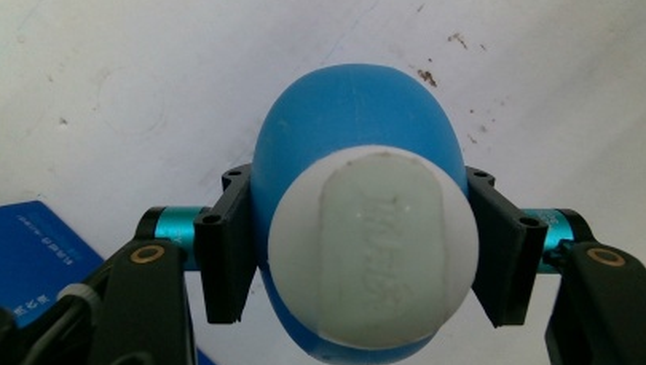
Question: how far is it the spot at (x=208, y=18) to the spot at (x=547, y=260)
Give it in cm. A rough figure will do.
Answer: It comes to 25 cm.

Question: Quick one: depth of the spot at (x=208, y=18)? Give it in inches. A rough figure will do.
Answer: It's roughly 10 in from the lens.

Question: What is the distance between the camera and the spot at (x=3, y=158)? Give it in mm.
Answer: 258 mm, roughly.

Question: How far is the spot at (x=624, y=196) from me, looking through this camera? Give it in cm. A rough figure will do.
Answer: Somewhere near 25 cm.

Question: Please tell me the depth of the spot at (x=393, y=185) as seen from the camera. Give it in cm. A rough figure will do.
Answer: Estimated at 7 cm.

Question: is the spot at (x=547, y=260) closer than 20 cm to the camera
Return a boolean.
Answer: True

